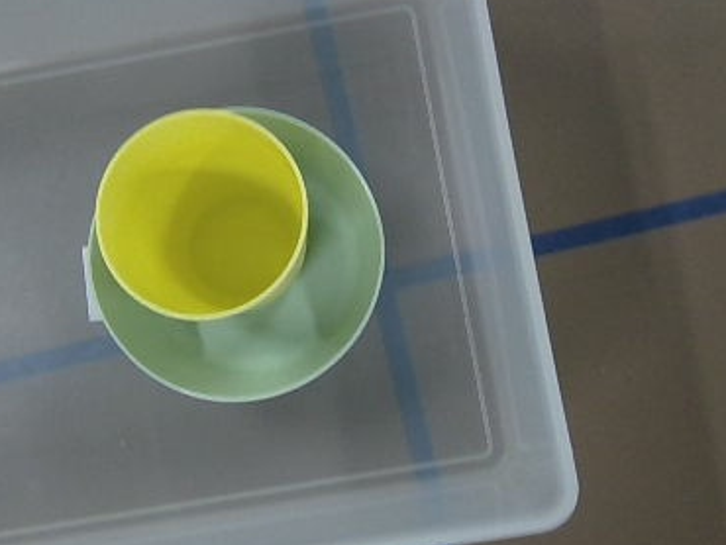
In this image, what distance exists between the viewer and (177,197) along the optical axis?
38.3 cm

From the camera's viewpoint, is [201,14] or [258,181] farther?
[201,14]

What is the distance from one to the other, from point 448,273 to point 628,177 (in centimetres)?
9.0

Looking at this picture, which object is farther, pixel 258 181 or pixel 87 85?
pixel 87 85

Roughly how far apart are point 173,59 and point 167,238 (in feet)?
0.303

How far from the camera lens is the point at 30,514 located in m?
0.402

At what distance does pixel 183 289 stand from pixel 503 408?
144 mm

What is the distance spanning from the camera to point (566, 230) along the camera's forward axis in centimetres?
41.0

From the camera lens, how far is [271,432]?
0.403 meters

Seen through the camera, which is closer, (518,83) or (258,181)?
(258,181)

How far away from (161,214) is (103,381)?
8.6 cm

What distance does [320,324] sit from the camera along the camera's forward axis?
0.405 meters

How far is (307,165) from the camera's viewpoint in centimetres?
39.2

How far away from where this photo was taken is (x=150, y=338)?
383 mm

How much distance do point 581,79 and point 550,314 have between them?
107 mm

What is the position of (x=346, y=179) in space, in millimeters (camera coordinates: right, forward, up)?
(-7, 378, 38)

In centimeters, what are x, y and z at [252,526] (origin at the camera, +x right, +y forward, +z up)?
(-4.5, 36.6, -10.4)

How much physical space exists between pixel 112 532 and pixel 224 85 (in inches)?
8.23

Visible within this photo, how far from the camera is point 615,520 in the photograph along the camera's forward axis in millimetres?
394

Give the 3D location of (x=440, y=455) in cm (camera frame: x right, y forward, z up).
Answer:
(3.4, 40.0, -8.1)

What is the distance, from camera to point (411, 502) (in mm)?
356
